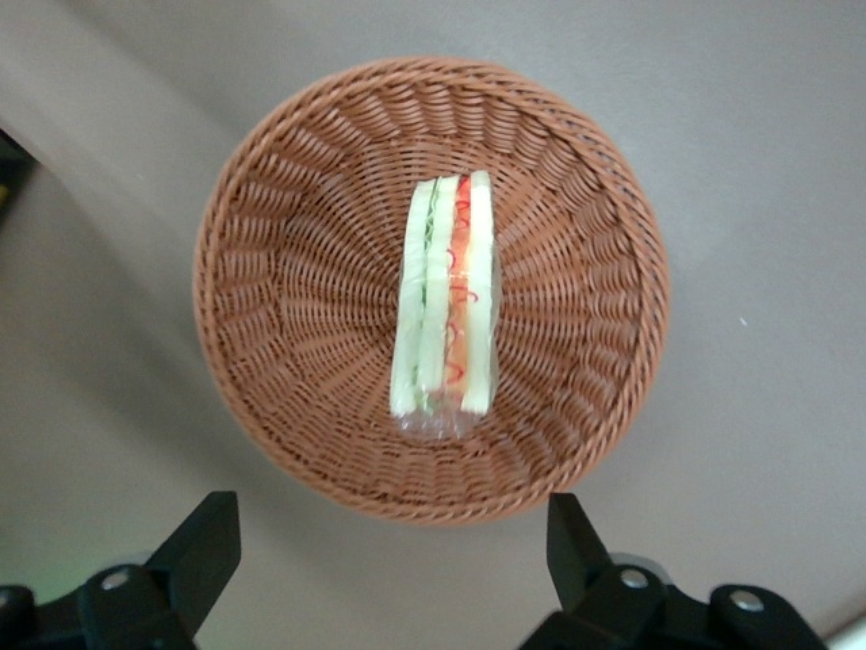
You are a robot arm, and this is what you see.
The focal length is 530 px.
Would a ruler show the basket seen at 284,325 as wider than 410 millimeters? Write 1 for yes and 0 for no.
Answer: 0
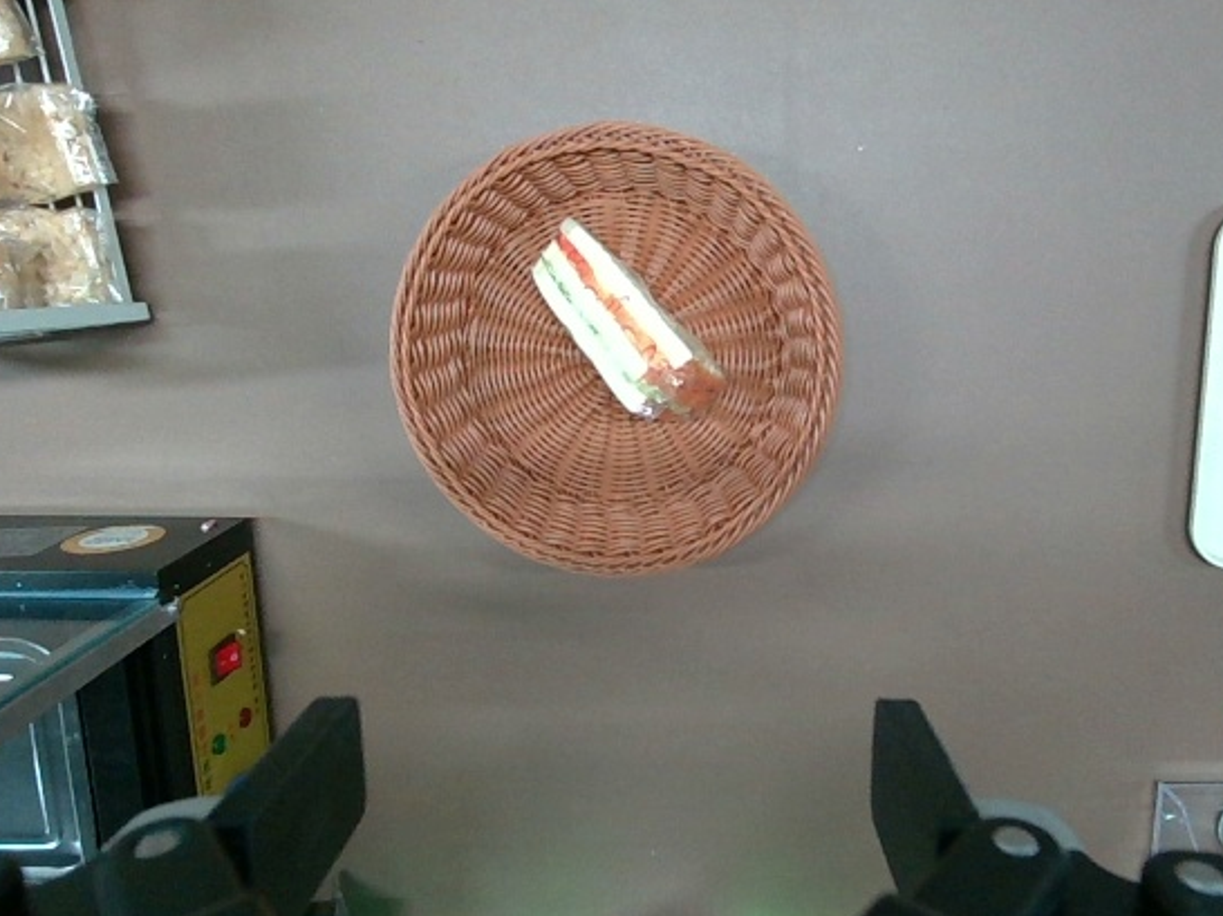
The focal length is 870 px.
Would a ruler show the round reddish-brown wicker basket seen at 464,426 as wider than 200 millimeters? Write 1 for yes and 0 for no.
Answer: 1
